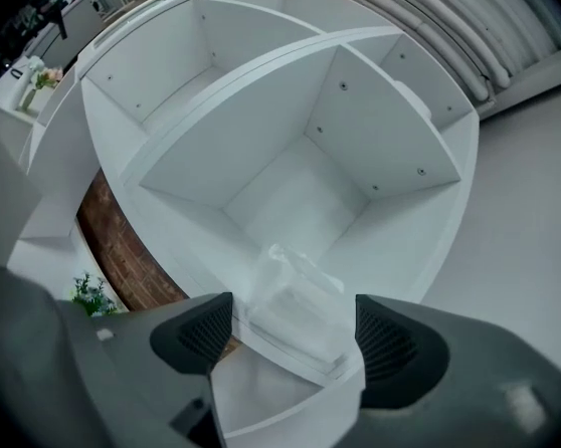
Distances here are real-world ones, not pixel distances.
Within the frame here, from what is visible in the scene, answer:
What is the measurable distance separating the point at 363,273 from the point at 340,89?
28.9 cm

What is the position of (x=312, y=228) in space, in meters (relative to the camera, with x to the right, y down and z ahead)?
(0.076, 0.011, 0.359)

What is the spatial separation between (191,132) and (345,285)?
0.888ft

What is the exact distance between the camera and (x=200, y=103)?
0.358 feet

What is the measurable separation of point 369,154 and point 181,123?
29.7cm

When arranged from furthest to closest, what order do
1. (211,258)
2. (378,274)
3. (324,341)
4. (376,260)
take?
(376,260), (378,274), (211,258), (324,341)

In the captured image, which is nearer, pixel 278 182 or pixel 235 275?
pixel 235 275

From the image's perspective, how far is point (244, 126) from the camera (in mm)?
165

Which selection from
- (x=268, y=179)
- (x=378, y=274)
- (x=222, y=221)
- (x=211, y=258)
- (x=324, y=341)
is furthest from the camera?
(x=268, y=179)

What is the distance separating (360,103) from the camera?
0.581 feet

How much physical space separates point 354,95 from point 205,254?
0.289 m

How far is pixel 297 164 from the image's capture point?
35.6cm

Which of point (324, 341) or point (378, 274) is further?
point (378, 274)

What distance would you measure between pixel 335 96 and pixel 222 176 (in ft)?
0.757

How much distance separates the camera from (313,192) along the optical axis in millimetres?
359

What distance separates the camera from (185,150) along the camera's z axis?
12.5 cm

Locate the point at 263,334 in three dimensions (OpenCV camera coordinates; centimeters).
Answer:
(-1.5, 9.3, 11.1)

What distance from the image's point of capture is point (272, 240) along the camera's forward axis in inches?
14.03

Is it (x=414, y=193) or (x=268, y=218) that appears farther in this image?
(x=268, y=218)

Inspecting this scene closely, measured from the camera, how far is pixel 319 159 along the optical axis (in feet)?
1.174

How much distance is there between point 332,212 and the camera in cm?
36.1

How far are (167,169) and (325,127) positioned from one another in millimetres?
301

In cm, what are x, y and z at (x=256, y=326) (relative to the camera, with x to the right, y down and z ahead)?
(-2.0, 8.4, 11.0)
